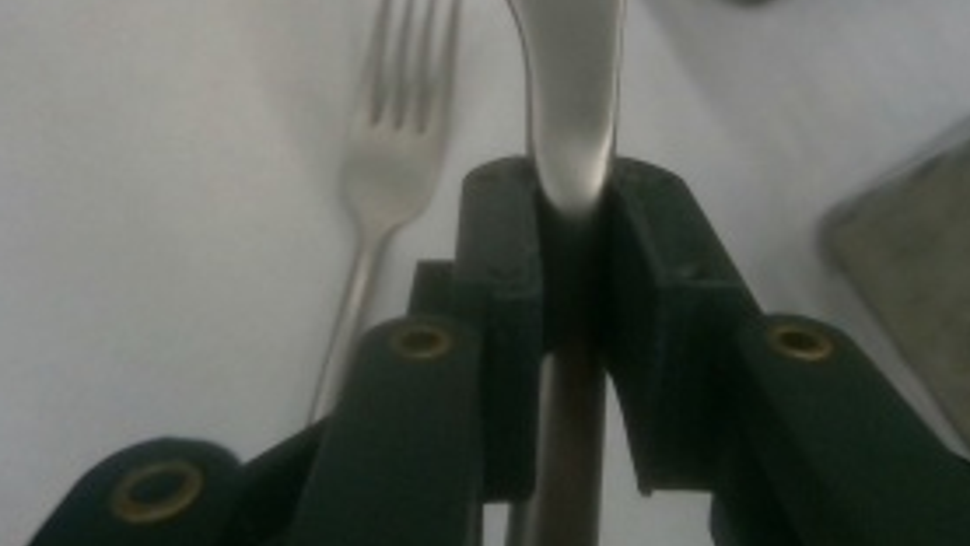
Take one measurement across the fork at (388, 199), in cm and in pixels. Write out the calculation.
Real span ≈ 2.0 cm
Edge pixels: (345, 192), (424, 205)
Span in the image = √((424 − 345)² + (205 − 192)²) = 80 px
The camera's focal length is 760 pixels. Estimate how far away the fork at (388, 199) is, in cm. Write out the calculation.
Distance from the camera = focal length × real span ÷ span in the image = 760 × 2.0 ÷ 80 = 19.0 cm
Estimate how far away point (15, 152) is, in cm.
18.5
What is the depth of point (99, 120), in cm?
18.9
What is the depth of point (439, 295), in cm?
7.9
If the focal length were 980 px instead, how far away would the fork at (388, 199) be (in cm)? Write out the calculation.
Distance from the camera = focal length × real span ÷ span in the image = 980 × 2.0 ÷ 80 = 24.5 cm
